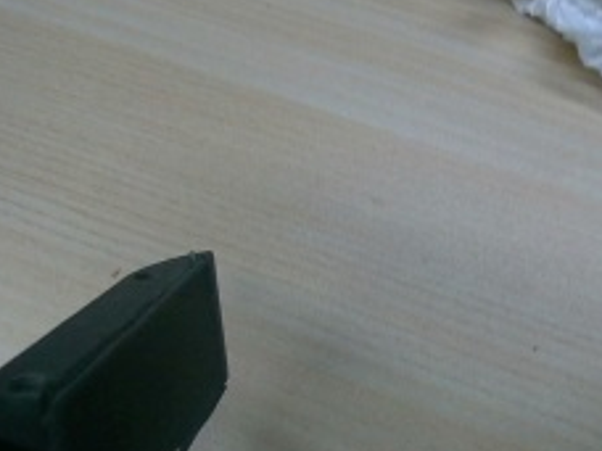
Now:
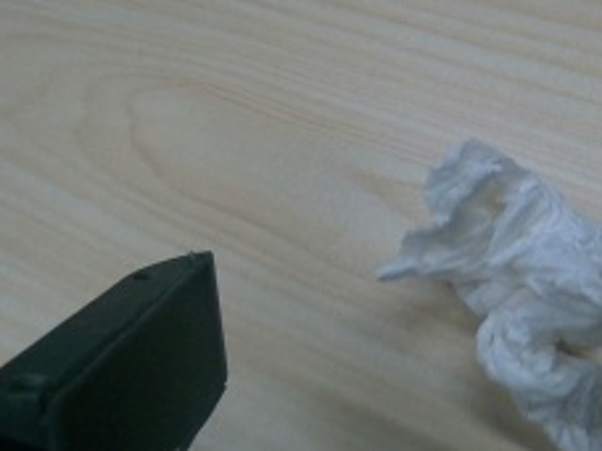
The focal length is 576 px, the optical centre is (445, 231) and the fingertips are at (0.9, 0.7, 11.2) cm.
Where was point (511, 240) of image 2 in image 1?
out of view
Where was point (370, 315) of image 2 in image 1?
[443, 22]
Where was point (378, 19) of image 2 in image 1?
out of view
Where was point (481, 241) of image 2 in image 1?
out of view
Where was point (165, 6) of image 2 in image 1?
out of view
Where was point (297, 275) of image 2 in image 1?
out of view
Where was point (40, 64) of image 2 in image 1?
out of view
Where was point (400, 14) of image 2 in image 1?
out of view
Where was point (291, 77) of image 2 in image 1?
out of view
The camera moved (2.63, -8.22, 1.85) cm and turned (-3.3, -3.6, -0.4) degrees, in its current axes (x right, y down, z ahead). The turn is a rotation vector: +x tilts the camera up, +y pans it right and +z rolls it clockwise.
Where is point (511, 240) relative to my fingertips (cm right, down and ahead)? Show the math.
Same point in image 1: out of view, so can't triangulate
Depth by eye ≈ 11.3 cm
Right of the camera = (x - centre x) × depth / focal length = (511 - 445) × 11.3 / 576 = 1.3 cm
Down from the camera = (y - centre y) × depth / focal length = (240 - 231) × 11.3 / 576 = 0.2 cm
From the fingertips = (right, down, depth) - fingertips = (1.3, 0.2, 11.3) - (0.9, 0.7, 11.2) = (0.4, -0.5, 0.1) cm
Would the fingertips close on that exact spot? yes
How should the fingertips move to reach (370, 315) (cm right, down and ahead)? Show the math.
Same point in image 1: (443, 22)
Lens distortion: small
Without the rotation = (443, 22) rotated by (3.3, 3.6, 0.4) degrees = (481, -17)
Shift in y = -17 - 315 = -332 px
Pixels from centre = -17 - 231 = -248 px
Depth = (focal length × move down - pixels from centre × move ahead) / shift = (576 × (-8.22) - (-248) × 1.85) / (-332) = (-4734.72 - (-458.8)) / (-332) = -4275.92 / (-332) = 12.9 cm
Right of the camera = (x - centre x) × depth / focal length = (370 - 445) × 12.9 / 576 = -1.7 cm
Down from the camera = (y - centre y) × depth / focal length = (315 - 231) × 12.9 / 576 = 1.9 cm
From the fingertips = (right, down, depth) - fingertips = (-1.7, 1.9, 12.9) - (0.9, 0.7, 11.2) = (-2.6, 1.2, 1.7) cm
Would the fingertips close on that exact spot? maybe
